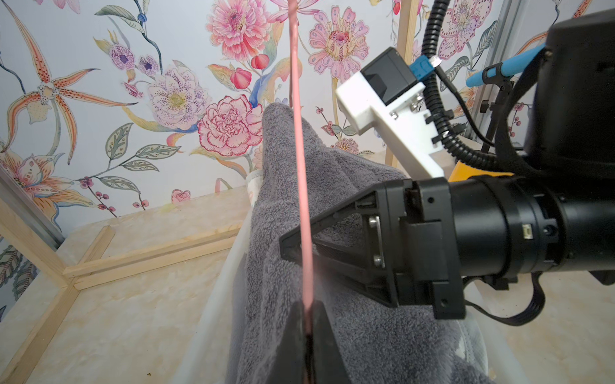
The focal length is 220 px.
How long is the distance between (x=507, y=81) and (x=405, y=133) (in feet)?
1.740

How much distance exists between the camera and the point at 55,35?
0.370 meters

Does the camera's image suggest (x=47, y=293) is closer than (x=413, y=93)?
No

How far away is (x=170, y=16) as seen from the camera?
40.0 cm

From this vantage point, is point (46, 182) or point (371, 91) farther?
point (46, 182)

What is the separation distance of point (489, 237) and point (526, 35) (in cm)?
77.6

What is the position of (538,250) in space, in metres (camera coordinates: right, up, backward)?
(0.119, -0.028, -0.115)

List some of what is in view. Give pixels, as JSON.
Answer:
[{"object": "towel", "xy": [373, 343]}, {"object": "pink hanger", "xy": [299, 149]}]

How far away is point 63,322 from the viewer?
1.118ft

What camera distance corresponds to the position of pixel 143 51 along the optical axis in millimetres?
413

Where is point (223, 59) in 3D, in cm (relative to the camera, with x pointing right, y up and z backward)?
(-17.1, 25.4, -45.7)

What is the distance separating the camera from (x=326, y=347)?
70 mm

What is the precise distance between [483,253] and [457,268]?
0.023 metres

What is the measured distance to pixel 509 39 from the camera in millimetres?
603

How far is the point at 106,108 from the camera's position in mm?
437

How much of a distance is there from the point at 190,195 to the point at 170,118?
0.596ft

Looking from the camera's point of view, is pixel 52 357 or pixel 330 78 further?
pixel 330 78

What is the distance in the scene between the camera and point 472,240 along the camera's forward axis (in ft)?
0.390
